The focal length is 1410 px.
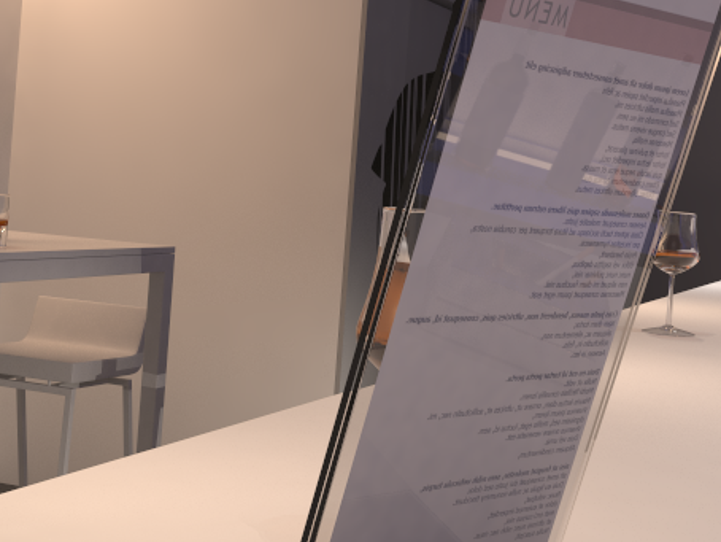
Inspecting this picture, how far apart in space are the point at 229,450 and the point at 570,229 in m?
0.54

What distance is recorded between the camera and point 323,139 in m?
5.16

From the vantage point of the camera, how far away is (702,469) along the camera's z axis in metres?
1.14

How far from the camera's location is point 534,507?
65cm

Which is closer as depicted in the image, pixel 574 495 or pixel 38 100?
pixel 574 495

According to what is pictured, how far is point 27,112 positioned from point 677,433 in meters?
4.69

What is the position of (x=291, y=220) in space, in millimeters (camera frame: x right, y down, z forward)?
(-256, -189, 5217)

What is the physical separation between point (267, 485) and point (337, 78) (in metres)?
4.25

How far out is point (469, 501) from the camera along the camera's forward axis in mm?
610

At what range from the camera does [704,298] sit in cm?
321

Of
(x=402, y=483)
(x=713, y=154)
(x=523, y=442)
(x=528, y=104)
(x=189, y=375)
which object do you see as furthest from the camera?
(x=713, y=154)

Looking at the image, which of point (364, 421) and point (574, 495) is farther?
point (574, 495)

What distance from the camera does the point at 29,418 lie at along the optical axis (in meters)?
5.67

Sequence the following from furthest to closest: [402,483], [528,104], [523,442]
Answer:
[523,442], [402,483], [528,104]

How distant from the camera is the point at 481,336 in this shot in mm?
573

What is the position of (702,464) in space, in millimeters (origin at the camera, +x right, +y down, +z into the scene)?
(277, 156, 1155)

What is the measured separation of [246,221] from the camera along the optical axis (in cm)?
528

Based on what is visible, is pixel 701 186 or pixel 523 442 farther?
pixel 701 186

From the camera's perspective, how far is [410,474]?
1.89 feet

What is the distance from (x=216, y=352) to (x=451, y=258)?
15.9 ft

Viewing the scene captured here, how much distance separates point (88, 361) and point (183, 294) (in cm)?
140

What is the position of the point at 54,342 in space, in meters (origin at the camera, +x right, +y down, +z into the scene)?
(-0.94, 0.22, 4.34)

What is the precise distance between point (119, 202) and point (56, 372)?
1.63 meters
